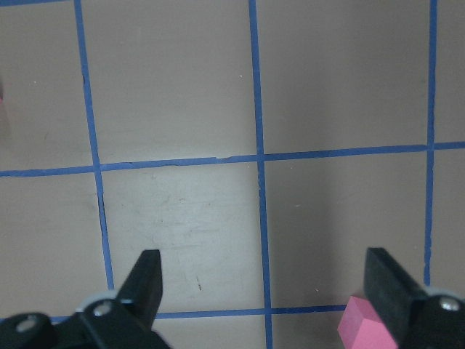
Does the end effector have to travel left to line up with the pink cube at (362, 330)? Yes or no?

No

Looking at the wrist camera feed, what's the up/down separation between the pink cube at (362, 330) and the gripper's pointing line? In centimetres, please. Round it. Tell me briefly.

23 centimetres down relative to the gripper axis.

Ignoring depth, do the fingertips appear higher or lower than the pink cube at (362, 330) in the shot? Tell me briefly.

The fingertips are higher in the shot.

